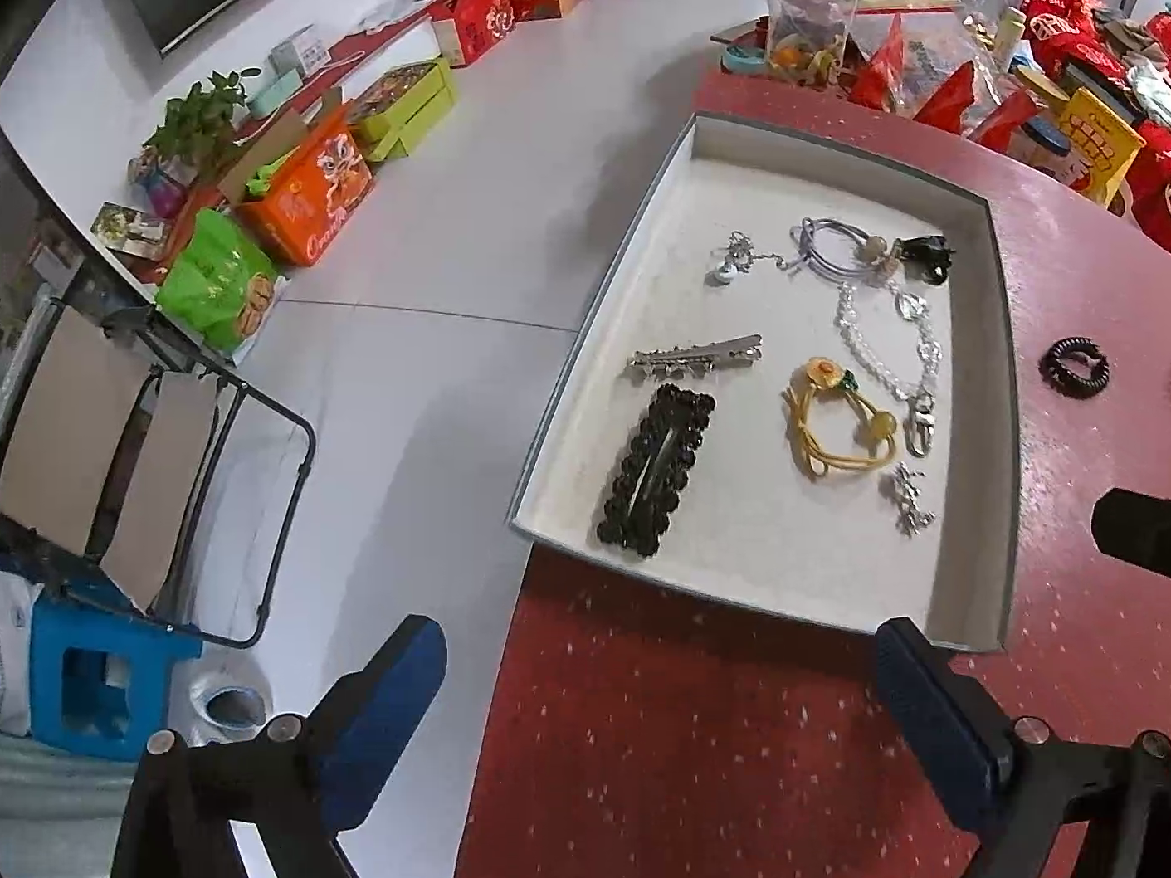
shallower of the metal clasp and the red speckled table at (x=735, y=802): red speckled table
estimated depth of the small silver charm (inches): 8.7
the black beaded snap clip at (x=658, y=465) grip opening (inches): 1.2
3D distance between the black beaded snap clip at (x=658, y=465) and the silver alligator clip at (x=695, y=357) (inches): 2.3
